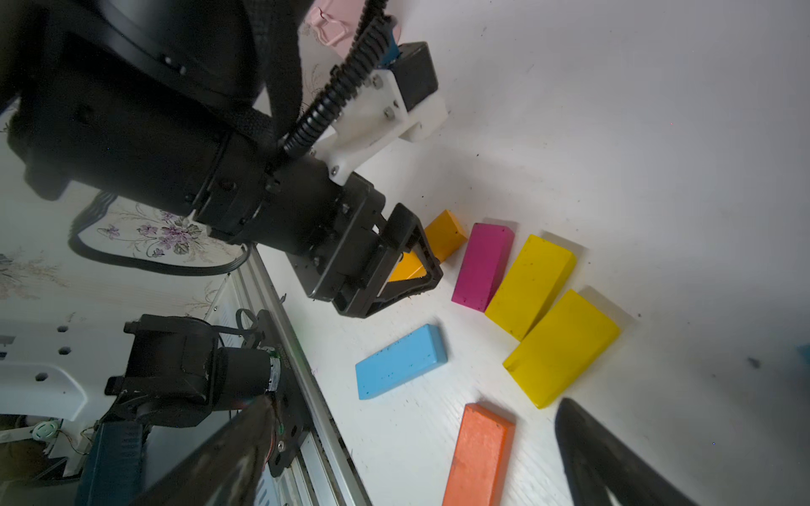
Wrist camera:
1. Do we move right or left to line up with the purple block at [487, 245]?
Right, no doubt.
